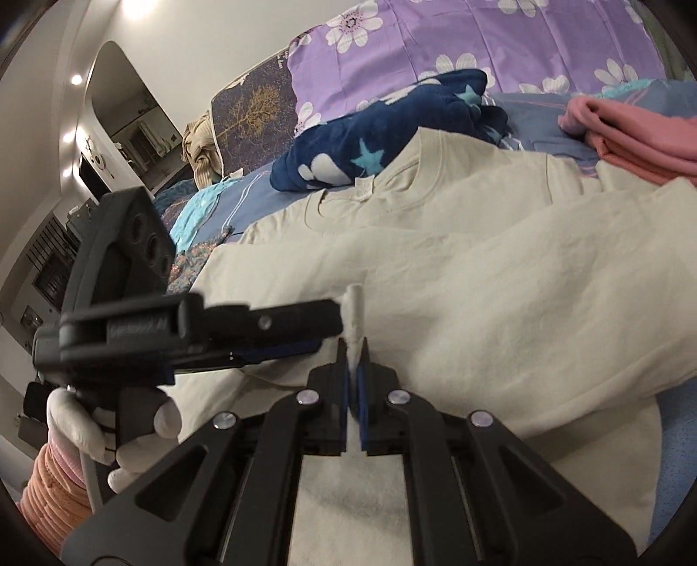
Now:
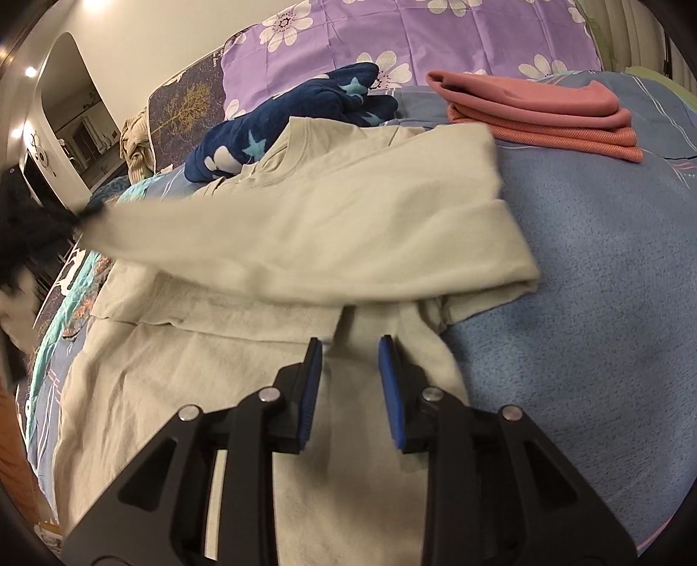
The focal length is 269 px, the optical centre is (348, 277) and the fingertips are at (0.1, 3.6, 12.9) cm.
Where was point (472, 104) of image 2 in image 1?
[622, 142]
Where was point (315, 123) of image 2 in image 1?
[451, 139]
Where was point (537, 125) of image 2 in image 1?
[672, 170]
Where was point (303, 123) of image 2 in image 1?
[438, 138]
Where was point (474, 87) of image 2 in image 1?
[624, 123]
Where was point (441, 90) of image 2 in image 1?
[596, 123]
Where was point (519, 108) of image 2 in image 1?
[660, 152]
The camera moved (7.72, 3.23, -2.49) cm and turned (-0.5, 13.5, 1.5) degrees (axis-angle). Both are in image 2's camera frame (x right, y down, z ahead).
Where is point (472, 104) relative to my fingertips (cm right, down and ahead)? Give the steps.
Same point in image 1: (622, 142)
Lens distortion: too large to triangulate
Estimated depth ≈ 16.7 cm
Right of the camera ≈ 10.0 cm
Down from the camera ≈ -14.0 cm
From the fingertips = (right, down, depth) − fingertips = (10.0, -14.0, 16.7) − (0.1, 3.6, 12.9) = (9.9, -17.6, 3.8) cm
Between the fingers? no
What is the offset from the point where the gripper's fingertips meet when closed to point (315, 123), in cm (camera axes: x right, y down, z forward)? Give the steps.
Same point in image 1: (451, 139)
Lens distortion: too large to triangulate
Estimated depth ≈ 25.6 cm
Right of the camera ≈ -3.6 cm
Down from the camera ≈ -16.6 cm
From the fingertips = (right, down, depth) − fingertips = (-3.6, -16.6, 25.6) − (0.1, 3.6, 12.9) = (-3.7, -20.2, 12.7) cm
Between the fingers? no
